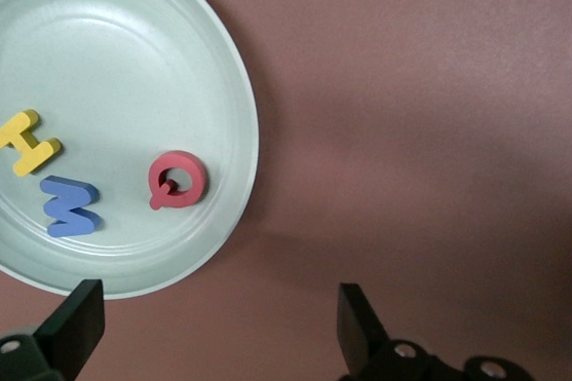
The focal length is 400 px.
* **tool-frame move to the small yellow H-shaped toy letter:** Left: 123 mm, up: 68 mm, forward: 68 mm.
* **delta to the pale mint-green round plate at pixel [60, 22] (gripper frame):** Left: 91 mm, up: 128 mm, forward: 62 mm.
